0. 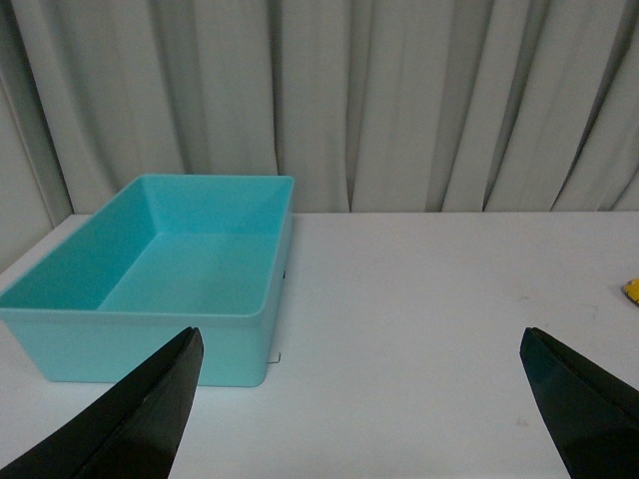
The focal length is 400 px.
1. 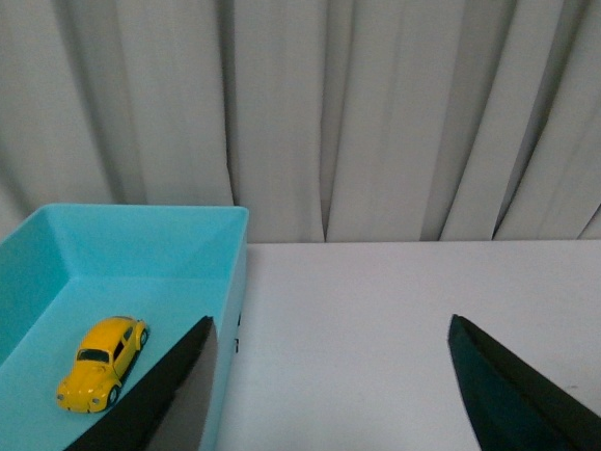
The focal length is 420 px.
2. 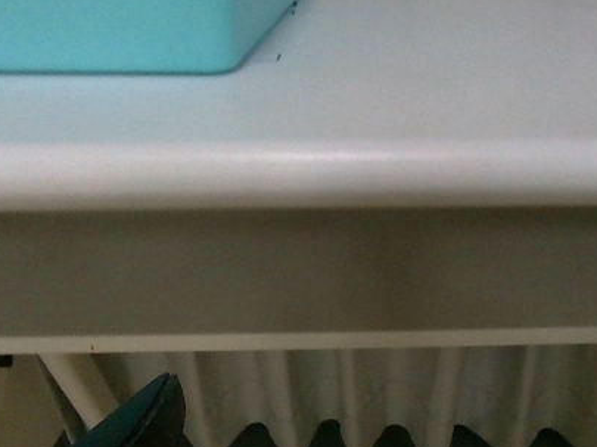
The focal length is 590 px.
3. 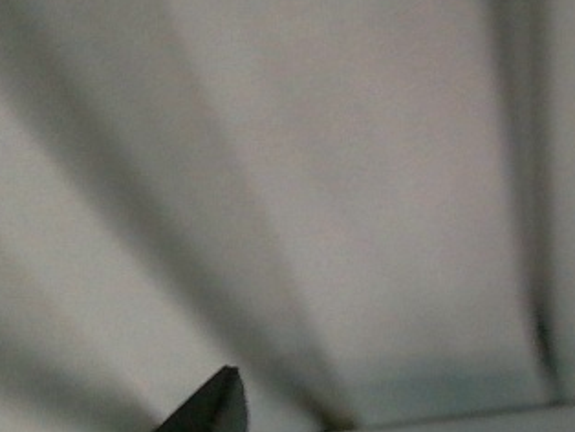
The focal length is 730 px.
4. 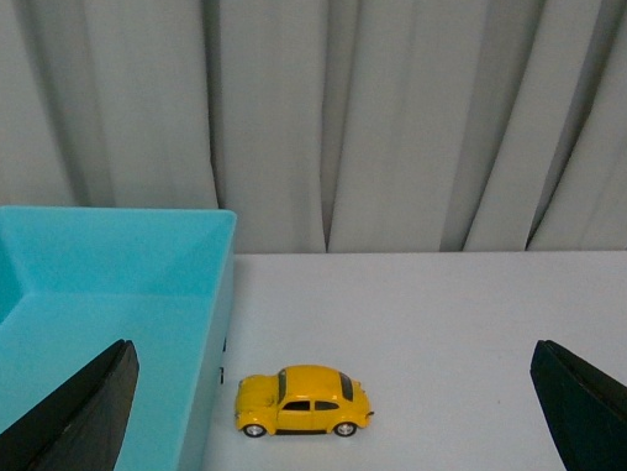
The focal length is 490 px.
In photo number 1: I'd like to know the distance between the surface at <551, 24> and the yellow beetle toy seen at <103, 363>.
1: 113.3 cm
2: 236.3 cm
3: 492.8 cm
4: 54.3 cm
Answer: 4
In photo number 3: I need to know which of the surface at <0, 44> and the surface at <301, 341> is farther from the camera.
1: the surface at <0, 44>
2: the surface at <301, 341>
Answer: 2
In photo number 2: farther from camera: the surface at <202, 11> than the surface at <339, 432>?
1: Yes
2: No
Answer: 2
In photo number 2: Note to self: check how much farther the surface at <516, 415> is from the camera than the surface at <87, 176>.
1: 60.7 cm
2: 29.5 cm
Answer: 1
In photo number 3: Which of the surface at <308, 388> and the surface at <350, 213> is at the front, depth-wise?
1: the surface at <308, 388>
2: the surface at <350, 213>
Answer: 2
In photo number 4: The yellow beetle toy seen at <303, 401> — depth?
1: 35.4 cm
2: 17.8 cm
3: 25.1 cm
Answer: 1
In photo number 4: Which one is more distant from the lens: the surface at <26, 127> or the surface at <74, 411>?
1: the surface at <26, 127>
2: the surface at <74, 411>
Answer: 1
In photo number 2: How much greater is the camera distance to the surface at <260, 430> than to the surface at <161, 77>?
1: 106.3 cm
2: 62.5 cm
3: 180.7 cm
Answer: 2
